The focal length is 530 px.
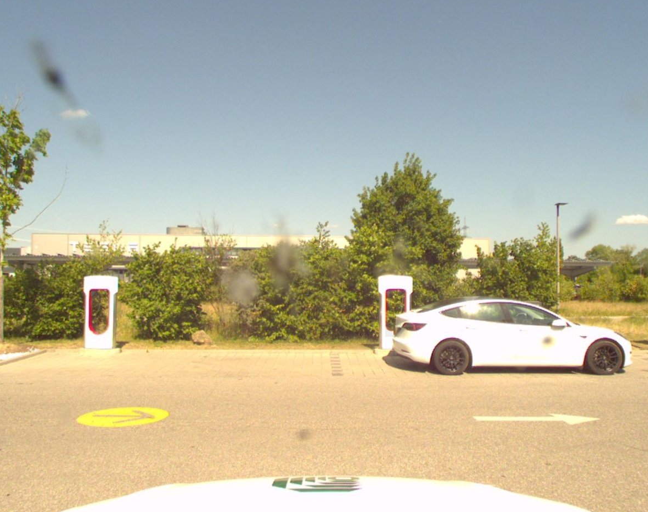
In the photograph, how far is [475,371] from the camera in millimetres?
10413

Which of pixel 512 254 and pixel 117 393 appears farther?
pixel 512 254

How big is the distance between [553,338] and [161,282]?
10532mm

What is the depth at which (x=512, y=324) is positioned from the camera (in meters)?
10.1

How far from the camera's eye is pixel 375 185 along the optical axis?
61.6 ft

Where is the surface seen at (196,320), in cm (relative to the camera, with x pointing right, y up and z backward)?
(-370, -185, -1532)

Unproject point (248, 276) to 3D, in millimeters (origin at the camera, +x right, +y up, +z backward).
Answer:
(-2151, -588, -15073)

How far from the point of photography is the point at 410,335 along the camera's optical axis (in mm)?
10268

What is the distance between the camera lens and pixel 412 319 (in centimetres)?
1043

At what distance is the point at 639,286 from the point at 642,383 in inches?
1223

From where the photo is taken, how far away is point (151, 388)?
8.17m

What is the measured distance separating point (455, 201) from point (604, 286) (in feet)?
70.1

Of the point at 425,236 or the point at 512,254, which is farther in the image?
the point at 425,236

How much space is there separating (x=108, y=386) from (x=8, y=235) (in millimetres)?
6606

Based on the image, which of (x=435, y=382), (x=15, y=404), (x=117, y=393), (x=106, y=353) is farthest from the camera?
(x=106, y=353)

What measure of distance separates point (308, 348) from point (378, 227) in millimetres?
6236

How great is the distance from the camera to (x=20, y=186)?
1268cm

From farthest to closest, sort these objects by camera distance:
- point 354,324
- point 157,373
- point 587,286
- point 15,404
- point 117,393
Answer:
point 587,286 → point 354,324 → point 157,373 → point 117,393 → point 15,404

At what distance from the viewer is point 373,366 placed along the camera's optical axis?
10799mm

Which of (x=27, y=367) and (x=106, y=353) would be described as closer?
(x=27, y=367)

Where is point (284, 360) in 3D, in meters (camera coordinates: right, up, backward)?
(-0.88, -2.26, -11.59)

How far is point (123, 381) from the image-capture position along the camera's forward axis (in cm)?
896

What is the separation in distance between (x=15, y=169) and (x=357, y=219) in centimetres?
1007
